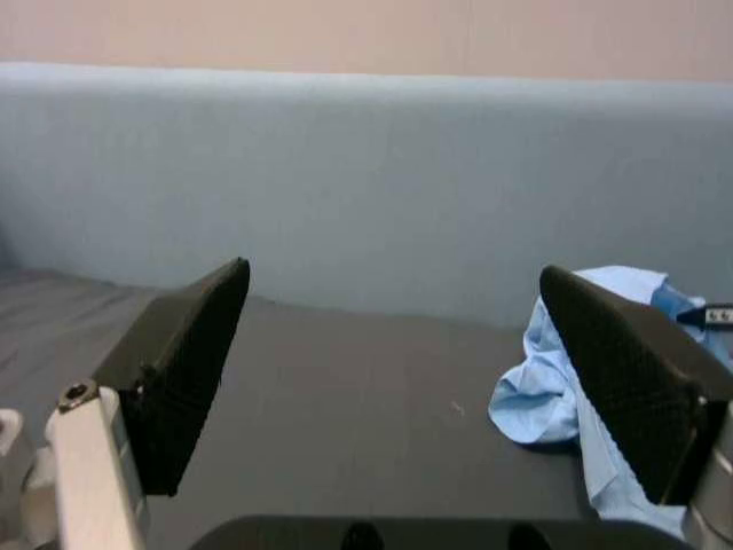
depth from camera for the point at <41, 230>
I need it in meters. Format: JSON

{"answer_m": 0.883}

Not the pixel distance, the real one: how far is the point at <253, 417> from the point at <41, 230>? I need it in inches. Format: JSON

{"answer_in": 30.5}

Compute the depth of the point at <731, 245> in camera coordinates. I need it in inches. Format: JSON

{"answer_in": 26.4}

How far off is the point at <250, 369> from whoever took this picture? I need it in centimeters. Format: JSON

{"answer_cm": 57.7}

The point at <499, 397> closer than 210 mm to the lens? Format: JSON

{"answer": false}

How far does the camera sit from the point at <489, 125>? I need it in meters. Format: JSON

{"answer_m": 0.663}

